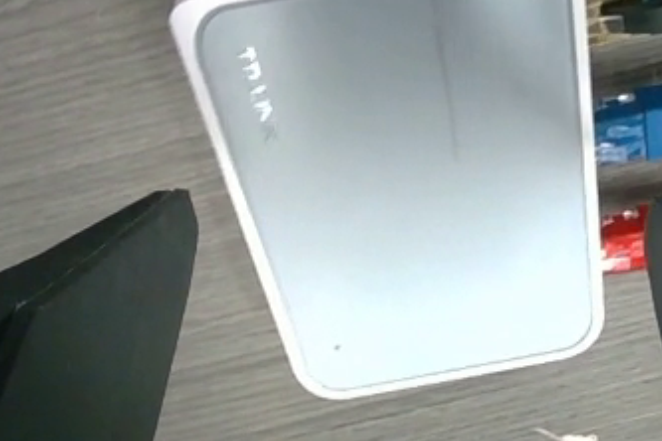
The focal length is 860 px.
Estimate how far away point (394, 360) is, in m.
0.19
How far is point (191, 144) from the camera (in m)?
0.18
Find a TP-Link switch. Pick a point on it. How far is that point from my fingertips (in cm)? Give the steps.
Where the fingertips would meet: at (414, 207), depth: about 14.9 cm
TP-Link switch: at (386, 62), depth: about 14.9 cm
Forward = object depth - fingertip depth = 14.9 - 14.9 = 0.0 cm
Right of the fingertips: about -0.5 cm
Down from the fingertips: about -2.5 cm
Total distance = sqrt(forward^2 + right^2 + down^2) = sqrt(0.0^2 + (-0.5)^2 + (-2.5)^2) = 2.5 cm
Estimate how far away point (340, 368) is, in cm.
19.1
